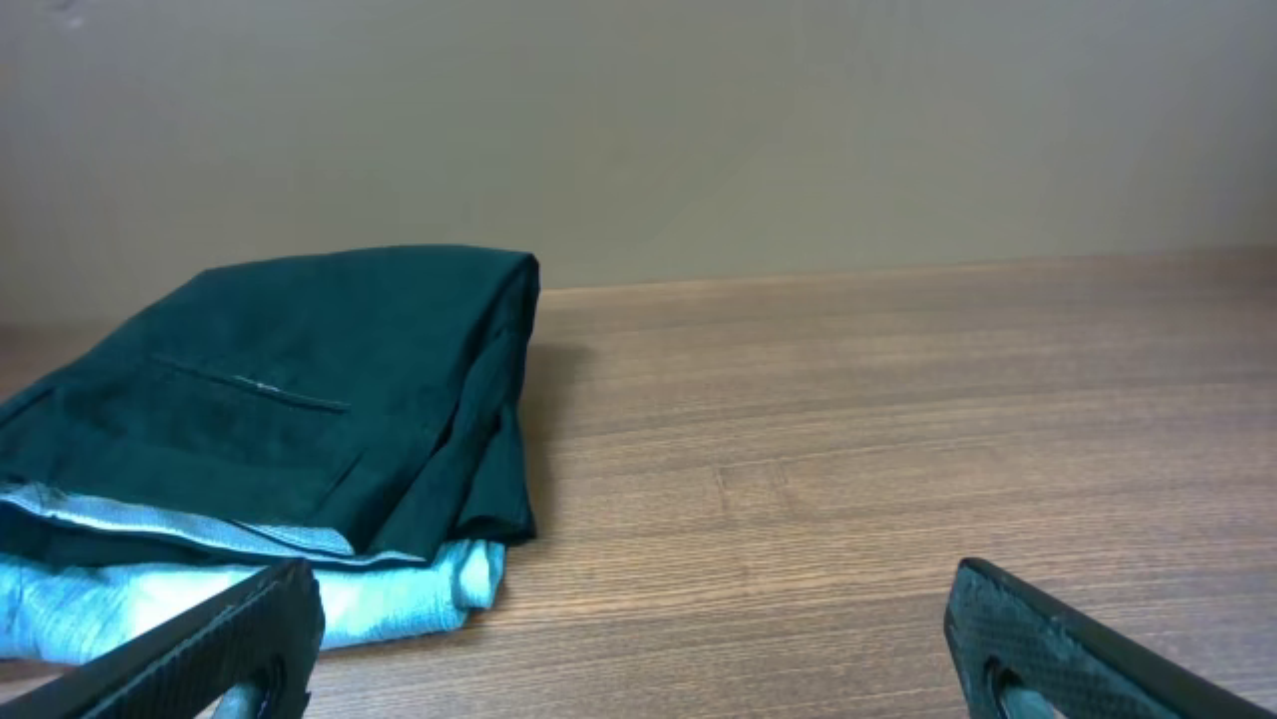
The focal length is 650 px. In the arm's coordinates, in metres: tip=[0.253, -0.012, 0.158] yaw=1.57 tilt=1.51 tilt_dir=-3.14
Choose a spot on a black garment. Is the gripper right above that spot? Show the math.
Black garment: pixel (294, 400)
Spot straight below the gripper: below the image
Offset right in the image ~ -0.201 m
Offset up in the image ~ 0.243 m
Image right, in the arm's axes = (cos(yaw), sin(yaw)) = (cos(1.57), sin(1.57)) = (0.001, 1.000)
Image up, in the arm's axes = (-sin(yaw), cos(yaw)) = (-1.000, 0.001)
Move = offset right * image right + offset up * image up = -0.201 * (0.001, 1.000) + 0.243 * (-1.000, 0.001) = (-0.243, -0.201) m
Target = tip + move = (0.253, -0.012) + (-0.243, -0.201) = (0.010, -0.213) m
Distance to move = sqrt((-0.243)**2 + (-0.201)**2) = 0.315 m
Lined up (within 0.02 m)? 0.315 >= 0.02, so no
